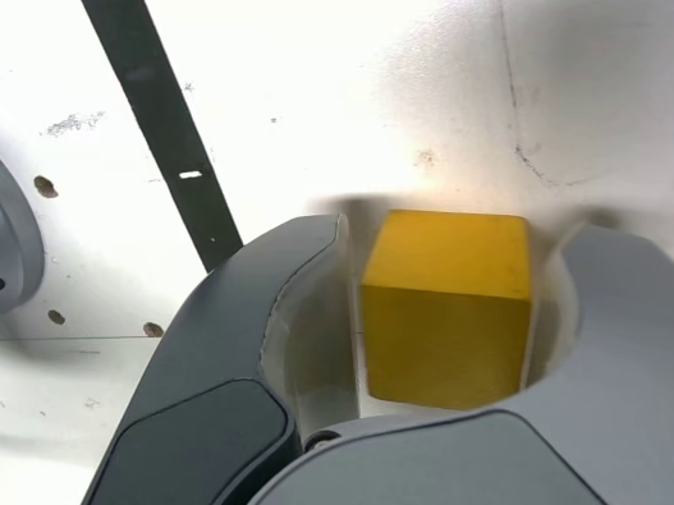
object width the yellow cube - 4 centimeters
